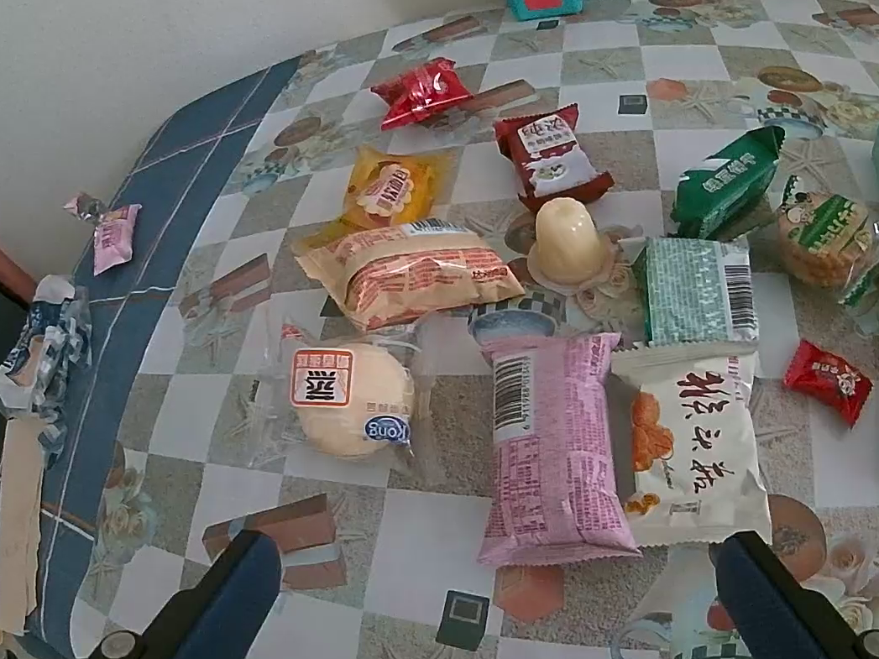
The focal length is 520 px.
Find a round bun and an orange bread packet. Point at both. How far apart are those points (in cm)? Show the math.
Round bun: pixel (359, 399), depth ≈ 22.0 cm
Orange bread packet: pixel (415, 273), depth ≈ 23.4 cm
Difference across the image ≈ 6.2 cm
Depth difference = 23.4 − 22.0 = 1.4 cm
Straight-line distance = √(difference across the image² + depth difference²) = √(6.2² + 1.4²) = 6.4 cm
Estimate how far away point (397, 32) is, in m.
0.464
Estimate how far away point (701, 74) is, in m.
0.315
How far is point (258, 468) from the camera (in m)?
0.268
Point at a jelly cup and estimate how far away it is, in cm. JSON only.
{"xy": [567, 239], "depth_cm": 24.2}
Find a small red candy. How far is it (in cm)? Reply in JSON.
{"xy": [828, 382], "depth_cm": 19.3}
